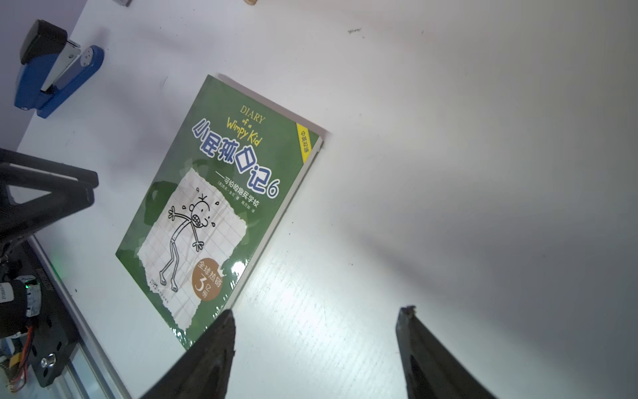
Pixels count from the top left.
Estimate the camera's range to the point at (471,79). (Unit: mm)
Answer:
158
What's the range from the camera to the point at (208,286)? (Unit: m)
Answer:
0.204
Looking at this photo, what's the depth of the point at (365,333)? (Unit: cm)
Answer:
16.0
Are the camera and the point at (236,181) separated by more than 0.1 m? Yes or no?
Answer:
Yes.
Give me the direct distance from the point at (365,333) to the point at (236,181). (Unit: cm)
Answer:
15.8
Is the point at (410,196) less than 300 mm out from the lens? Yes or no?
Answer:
Yes.
